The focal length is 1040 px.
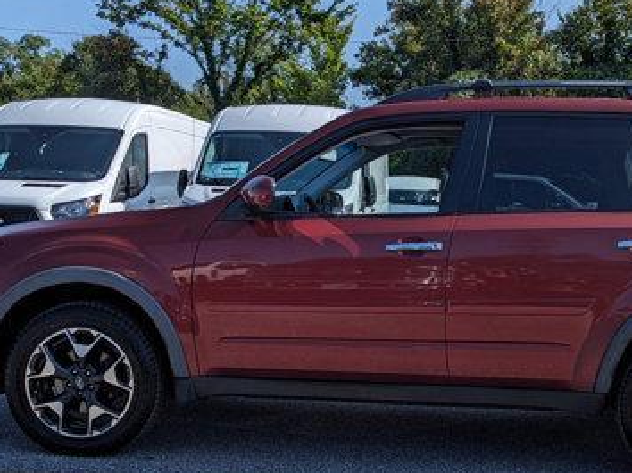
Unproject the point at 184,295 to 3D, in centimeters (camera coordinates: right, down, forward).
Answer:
(-64, 29, 514)

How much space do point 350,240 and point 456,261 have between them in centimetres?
52

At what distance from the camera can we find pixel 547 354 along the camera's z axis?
4.78m

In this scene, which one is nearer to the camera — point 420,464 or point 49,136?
point 420,464

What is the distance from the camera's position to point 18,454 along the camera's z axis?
211 inches

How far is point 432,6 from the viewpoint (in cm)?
3533

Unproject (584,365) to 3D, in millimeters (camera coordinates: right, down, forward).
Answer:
(1252, 599, 4745)

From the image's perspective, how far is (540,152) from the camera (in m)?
5.02

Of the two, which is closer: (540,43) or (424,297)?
(424,297)

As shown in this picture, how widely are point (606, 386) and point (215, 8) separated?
121 ft

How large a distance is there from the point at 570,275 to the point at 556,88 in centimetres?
92

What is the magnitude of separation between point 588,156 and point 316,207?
1.36 meters

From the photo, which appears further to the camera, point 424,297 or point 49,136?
point 49,136

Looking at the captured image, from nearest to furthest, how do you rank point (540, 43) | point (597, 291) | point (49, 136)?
1. point (597, 291)
2. point (49, 136)
3. point (540, 43)

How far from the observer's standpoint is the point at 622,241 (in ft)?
15.5

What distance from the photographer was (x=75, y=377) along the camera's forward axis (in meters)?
5.25

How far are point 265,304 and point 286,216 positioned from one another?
441 millimetres

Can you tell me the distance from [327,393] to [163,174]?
8180 mm

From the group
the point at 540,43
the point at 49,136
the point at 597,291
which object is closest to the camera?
the point at 597,291

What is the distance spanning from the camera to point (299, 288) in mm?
5009

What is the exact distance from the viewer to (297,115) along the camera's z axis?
12640mm

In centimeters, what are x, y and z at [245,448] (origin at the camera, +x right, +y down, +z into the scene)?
(-37, 112, 550)

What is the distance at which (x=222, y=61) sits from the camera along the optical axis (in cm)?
4165
